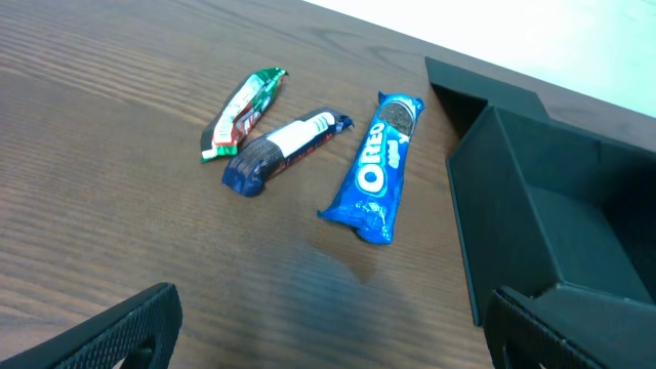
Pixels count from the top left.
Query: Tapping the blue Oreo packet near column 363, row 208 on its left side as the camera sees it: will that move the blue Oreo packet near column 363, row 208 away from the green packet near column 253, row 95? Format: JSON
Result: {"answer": "yes"}
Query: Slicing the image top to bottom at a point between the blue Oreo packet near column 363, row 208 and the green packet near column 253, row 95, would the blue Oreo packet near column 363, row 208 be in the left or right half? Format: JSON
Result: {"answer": "right"}
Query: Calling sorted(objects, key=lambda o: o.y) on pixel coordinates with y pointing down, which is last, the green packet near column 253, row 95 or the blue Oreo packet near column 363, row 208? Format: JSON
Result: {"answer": "the blue Oreo packet"}
